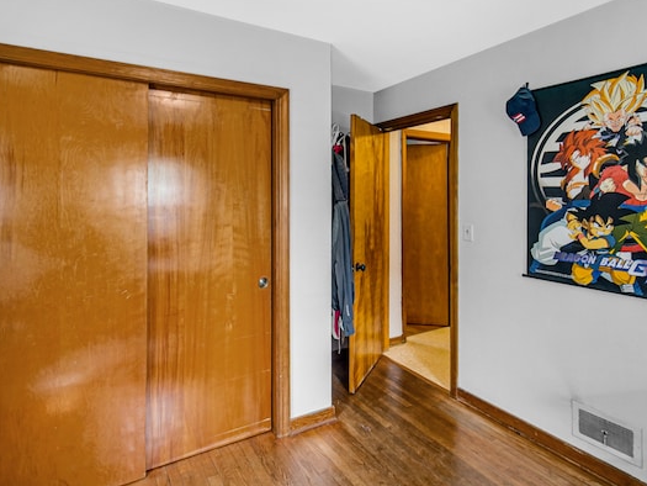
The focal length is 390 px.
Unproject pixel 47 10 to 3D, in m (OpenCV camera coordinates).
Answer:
(-1.21, -1.01, 1.62)

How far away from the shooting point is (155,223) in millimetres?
1979

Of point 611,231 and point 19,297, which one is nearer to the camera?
point 19,297

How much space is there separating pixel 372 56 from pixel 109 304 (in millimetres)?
2193

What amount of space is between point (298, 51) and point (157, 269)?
1.48 meters

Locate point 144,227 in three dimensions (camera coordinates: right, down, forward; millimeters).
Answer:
(-888, -78, 1899)

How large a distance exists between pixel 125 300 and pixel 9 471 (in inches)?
33.4

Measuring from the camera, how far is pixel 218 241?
7.09ft

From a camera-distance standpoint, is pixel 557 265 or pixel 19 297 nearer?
pixel 19 297

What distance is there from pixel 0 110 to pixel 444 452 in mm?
2761

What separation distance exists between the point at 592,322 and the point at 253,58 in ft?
7.47

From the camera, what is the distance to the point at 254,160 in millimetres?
2241

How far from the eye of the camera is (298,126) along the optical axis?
7.53ft

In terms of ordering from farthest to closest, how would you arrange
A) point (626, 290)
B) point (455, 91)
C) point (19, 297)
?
point (455, 91) > point (626, 290) > point (19, 297)

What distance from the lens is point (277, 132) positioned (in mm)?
2249

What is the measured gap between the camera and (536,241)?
2313mm

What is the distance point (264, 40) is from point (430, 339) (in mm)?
3224

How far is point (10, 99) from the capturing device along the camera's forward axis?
1594mm

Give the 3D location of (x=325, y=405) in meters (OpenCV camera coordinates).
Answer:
(0.01, 1.02, 2.53)

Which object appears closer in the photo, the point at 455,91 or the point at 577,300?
the point at 577,300

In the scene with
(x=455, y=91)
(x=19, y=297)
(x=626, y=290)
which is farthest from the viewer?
(x=455, y=91)

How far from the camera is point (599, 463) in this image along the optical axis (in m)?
2.09

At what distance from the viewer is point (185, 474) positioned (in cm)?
203
